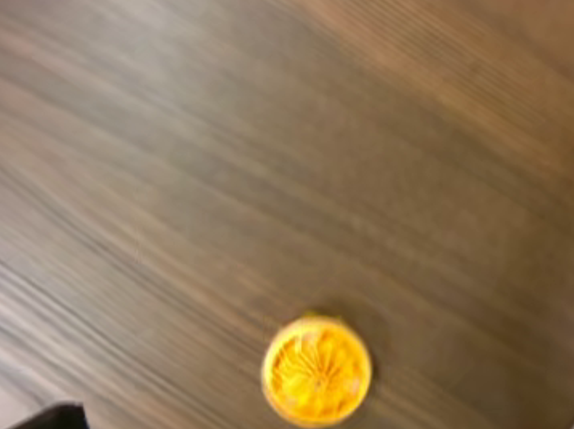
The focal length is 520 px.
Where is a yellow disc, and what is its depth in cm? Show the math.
Location: (316, 367)
Endpoints: (276, 410), (354, 334)
Apparent span = √((354 - 276)² + (410 - 334)²) = 109 px
True span ≈ 5.2 cm
Distance = focal length × true span / apparent span = 520 × 5.2 / 109 = 24.8 cm
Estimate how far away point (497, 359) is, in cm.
27.5
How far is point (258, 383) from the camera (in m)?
0.268
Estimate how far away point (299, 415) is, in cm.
24.7
